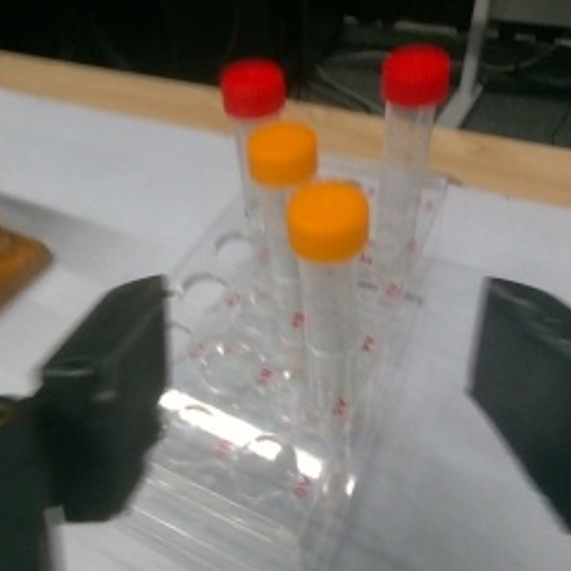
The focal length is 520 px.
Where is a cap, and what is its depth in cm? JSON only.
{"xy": [329, 205], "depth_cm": 12.6}
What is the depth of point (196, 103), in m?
0.472
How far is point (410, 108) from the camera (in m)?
0.165
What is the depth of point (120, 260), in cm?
30.2
